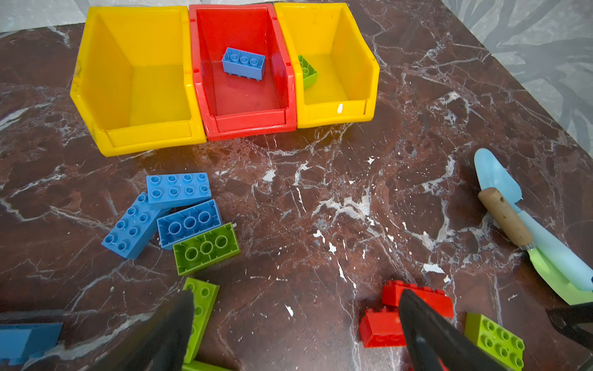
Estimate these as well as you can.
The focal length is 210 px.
Would sliding the green brick near (x=213, y=246) a little leftward in the image bring it nearer to the wooden handle? no
If we want the green brick near (x=213, y=246) and the wooden handle less likely to touch, which way should the green brick near (x=213, y=246) be nudged sideways in the picture, right or left? left
